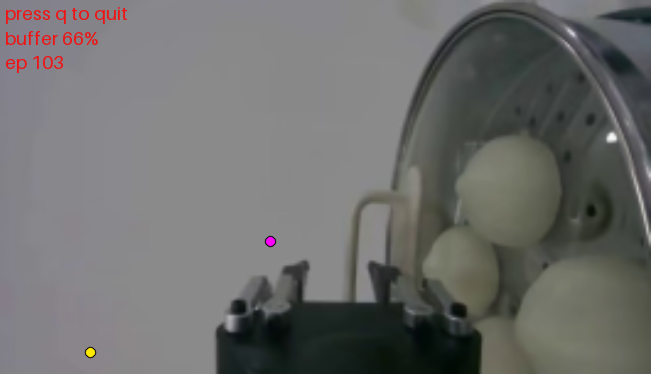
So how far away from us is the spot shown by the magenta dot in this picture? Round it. 21in
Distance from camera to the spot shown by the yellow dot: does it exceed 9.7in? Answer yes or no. Yes
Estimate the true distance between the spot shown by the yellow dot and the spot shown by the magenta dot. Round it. 13in
